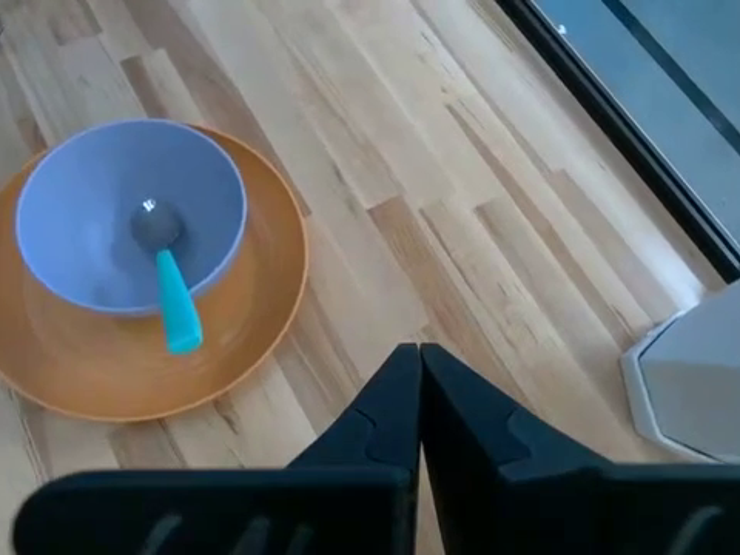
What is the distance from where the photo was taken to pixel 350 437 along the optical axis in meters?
0.066

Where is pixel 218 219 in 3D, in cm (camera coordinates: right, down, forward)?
(-11.6, -4.4, 38.2)

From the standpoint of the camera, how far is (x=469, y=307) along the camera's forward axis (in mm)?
437

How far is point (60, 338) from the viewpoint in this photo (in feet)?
1.255

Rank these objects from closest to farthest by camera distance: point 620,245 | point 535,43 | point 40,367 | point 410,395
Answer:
point 410,395 → point 40,367 → point 620,245 → point 535,43

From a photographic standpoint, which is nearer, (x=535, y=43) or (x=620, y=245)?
(x=620, y=245)

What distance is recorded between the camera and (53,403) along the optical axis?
34.8cm

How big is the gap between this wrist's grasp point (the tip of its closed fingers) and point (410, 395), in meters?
0.031

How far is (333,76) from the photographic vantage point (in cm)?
51.0

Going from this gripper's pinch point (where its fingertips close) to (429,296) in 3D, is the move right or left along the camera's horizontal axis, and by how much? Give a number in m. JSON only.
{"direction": "right", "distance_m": 0.040}

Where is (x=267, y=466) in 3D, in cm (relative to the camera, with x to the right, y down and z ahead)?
(-7.6, 14.0, 36.9)

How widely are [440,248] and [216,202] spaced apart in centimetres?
19.7

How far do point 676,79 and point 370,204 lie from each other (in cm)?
206.2

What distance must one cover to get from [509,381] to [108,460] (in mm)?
314

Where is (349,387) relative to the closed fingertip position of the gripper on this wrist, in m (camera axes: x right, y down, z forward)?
(-0.028, 0.069, 0.289)

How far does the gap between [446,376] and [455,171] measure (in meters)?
0.423

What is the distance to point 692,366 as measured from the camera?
1.113ft

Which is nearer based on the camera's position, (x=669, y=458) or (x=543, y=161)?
(x=669, y=458)

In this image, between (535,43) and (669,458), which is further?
(535,43)

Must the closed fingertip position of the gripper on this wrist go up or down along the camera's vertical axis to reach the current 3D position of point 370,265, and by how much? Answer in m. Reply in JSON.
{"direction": "up", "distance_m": 0.029}

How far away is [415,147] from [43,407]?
382 millimetres

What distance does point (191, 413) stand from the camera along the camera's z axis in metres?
0.376

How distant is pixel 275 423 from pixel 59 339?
0.581 feet

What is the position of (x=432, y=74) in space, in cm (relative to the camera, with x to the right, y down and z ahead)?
(6.6, -21.5, 52.8)

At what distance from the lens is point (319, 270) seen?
0.431 m

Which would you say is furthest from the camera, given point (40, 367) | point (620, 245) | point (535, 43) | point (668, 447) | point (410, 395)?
point (535, 43)

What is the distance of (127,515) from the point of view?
36 millimetres
